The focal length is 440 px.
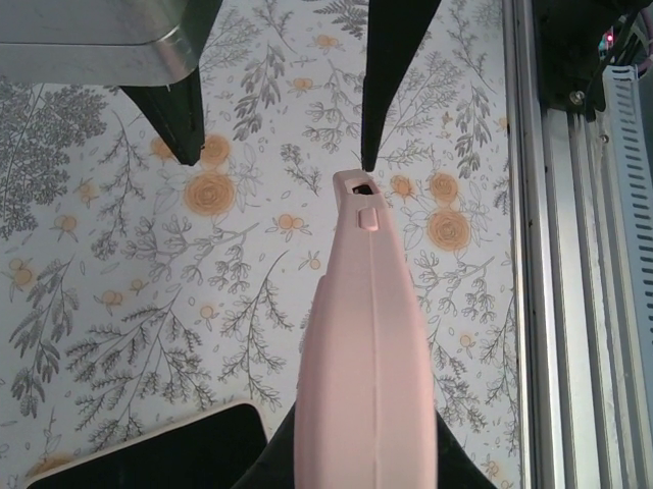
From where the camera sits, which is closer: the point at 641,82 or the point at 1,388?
the point at 1,388

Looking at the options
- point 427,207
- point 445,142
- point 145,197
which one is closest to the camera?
point 145,197

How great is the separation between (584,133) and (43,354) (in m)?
0.507

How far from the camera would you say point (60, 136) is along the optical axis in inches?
14.28

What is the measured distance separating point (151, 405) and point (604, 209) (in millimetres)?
421

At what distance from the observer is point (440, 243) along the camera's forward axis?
37.5 cm

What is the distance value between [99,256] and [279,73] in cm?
22.0

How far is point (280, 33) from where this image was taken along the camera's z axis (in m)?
0.424

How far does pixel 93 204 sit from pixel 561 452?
1.346 ft

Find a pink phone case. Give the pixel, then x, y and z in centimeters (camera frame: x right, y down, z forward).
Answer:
(367, 336), at (0.6, 1.3, 6.4)

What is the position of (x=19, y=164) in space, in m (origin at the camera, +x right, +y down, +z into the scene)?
(-0.235, -0.061, 0.351)

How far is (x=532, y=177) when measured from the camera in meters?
0.408

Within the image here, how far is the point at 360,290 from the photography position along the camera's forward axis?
71mm

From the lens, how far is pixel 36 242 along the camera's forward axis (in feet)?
1.096

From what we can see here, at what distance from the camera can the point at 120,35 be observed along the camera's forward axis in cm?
7.8

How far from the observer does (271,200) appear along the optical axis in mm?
368

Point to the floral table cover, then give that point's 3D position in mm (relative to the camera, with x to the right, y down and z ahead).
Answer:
(124, 285), at (-147, 30, 332)

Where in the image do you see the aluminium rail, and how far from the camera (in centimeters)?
[572, 306], 36.9 centimeters

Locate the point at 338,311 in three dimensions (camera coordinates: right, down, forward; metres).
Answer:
(0.002, 0.010, 0.068)
